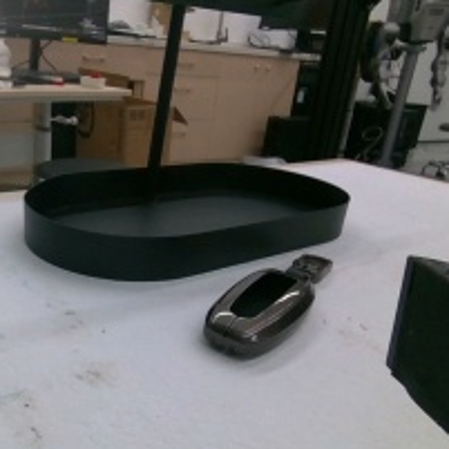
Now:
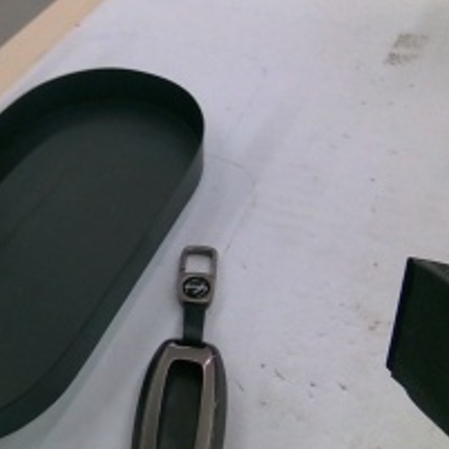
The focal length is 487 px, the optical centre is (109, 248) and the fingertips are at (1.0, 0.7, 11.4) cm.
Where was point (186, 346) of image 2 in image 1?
[285, 276]
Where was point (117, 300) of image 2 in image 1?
[237, 258]
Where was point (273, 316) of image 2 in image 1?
[370, 303]
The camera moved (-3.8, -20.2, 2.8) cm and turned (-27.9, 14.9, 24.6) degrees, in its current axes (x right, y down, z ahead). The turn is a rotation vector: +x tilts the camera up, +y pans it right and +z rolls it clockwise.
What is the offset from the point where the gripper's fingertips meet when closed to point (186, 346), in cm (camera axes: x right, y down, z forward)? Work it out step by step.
In image 1: (285, 276)
Lens distortion: small
Without the rotation = (285, 276) rotated by (27.9, -14.9, -24.6) degrees = (108, -20)
Disparity in y = -20 - 346 = -366 px
Pixels from centre = -20 - 248 = -268 px
Depth = (focal length * move down - pixels from centre * move ahead) / disparity = (487 * (-20.2) - (-268) * 2.8) / (-366) = (-9837.4 - (-750.4)) / (-366) = -9087 / (-366) = 24.8 cm
Right of the camera = (x - centre x) * depth / focal length = (186 - 109) * 24.8 / 487 = 3.9 cm
Down from the camera = (y - centre y) * depth / focal length = (346 - 248) * 24.8 / 487 = 5.0 cm
From the fingertips = (right, down, depth) - fingertips = (3.9, 5.0, 24.8) - (1.0, 0.7, 11.4) = (2.9, 4.3, 13.4) cm
Between the fingers? no
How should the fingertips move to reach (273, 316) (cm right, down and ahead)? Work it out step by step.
In image 1: (370, 303)
Lens distortion: small
Without the rotation = (370, 303) rotated by (27.9, -14.9, -24.6) degrees = (193, -23)
Disparity in y = -23 - 316 = -339 px
Pixels from centre = -23 - 248 = -271 px
Depth = (focal length * move down - pixels from centre * move ahead) / disparity = (487 * (-20.2) - (-271) * 2.8) / (-339) = (-9837.4 - (-758.8)) / (-339) = -9078.6 / (-339) = 26.8 cm
Right of the camera = (x - centre x) * depth / focal length = (273 - 109) * 26.8 / 487 = 9.0 cm
Down from the camera = (y - centre y) * depth / focal length = (316 - 248) * 26.8 / 487 = 3.7 cm
From the fingertips = (right, down, depth) - fingertips = (9.0, 3.7, 26.8) - (1.0, 0.7, 11.4) = (8.0, 3.0, 15.4) cm
Between the fingers? no
